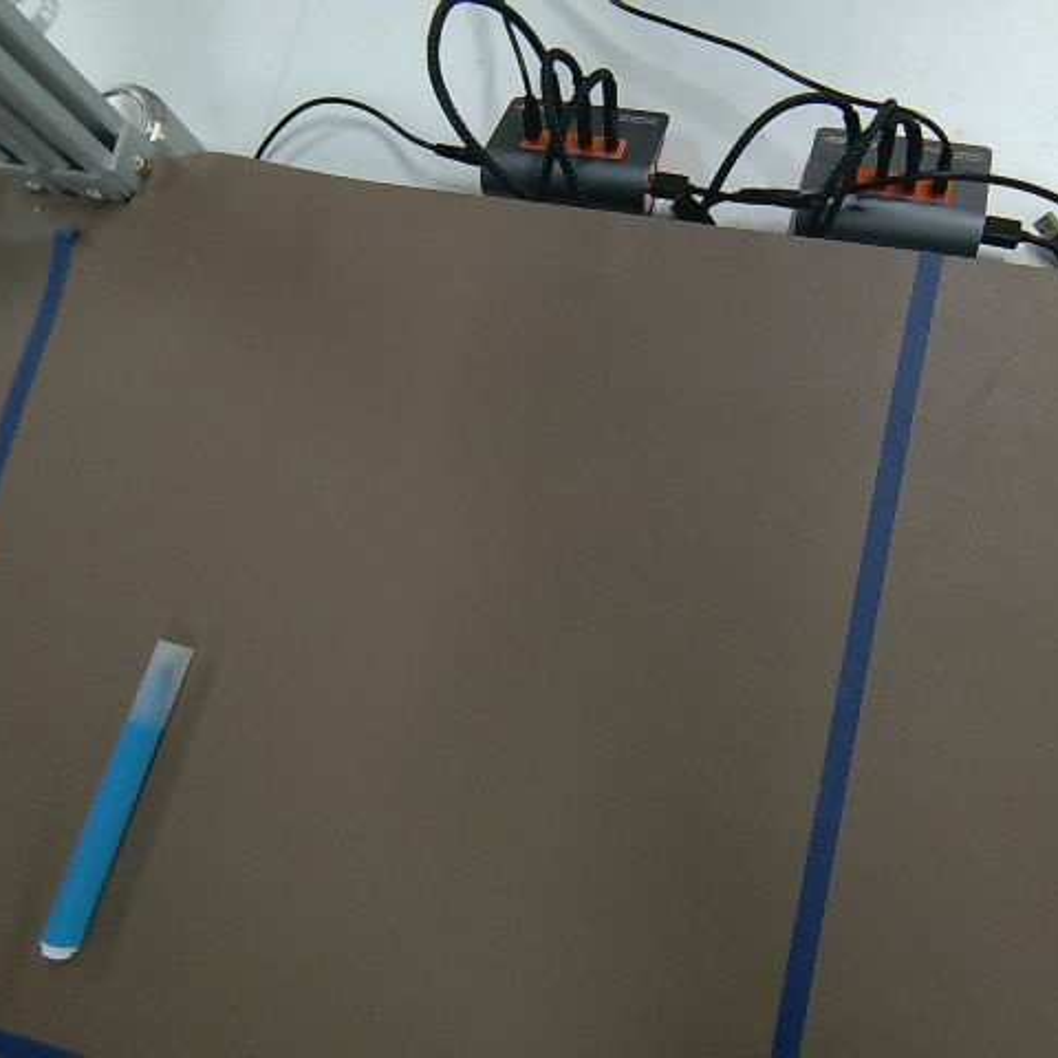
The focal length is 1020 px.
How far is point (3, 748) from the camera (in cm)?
44.3
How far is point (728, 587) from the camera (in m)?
0.419
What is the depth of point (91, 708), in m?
0.442
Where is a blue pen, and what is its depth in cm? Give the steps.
Pixel: (111, 814)
Edge pixels: (54, 958), (175, 646)
Apparent size = sqrt((175 - 54)^2 + (958 - 646)^2) = 335 px
True size ≈ 13.2 cm
Distance = focal length * true size / apparent size = 1020 * 13.2 / 335 = 40.2 cm
